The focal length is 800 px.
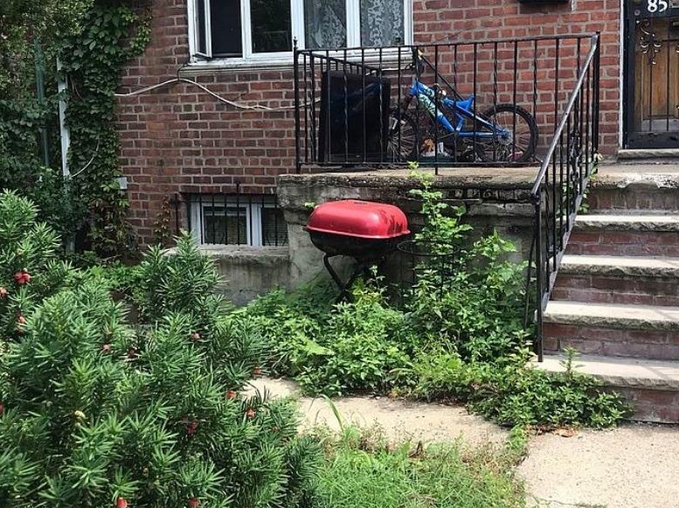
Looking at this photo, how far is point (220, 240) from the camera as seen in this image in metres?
7.58

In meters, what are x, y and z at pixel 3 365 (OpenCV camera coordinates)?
(-0.69, 0.23, 1.73)

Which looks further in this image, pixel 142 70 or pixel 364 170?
pixel 142 70

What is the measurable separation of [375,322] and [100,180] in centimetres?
406

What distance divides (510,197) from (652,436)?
1847 mm

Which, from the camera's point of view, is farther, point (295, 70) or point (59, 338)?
point (295, 70)

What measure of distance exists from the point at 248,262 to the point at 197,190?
5.87 ft

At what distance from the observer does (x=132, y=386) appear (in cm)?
170

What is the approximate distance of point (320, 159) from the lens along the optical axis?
19.5 ft

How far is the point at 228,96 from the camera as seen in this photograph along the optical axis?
23.8 feet

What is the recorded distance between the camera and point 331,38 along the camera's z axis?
280 inches

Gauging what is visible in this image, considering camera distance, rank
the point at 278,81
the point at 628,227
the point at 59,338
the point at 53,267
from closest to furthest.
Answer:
1. the point at 59,338
2. the point at 53,267
3. the point at 628,227
4. the point at 278,81

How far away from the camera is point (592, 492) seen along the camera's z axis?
307 centimetres

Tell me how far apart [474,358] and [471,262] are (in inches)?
32.6

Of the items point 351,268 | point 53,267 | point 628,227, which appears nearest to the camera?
point 53,267

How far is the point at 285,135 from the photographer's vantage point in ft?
23.0

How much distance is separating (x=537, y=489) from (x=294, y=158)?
4.28 m

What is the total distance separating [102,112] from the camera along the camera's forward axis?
767 centimetres

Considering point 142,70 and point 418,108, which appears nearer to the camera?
point 418,108

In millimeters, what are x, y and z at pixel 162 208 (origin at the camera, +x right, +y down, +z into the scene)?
(-1620, -423, 7564)

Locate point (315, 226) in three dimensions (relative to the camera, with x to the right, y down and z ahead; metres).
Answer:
(-0.14, -0.17, 4.94)

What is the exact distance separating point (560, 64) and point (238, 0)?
302 cm

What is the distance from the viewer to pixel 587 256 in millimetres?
4551
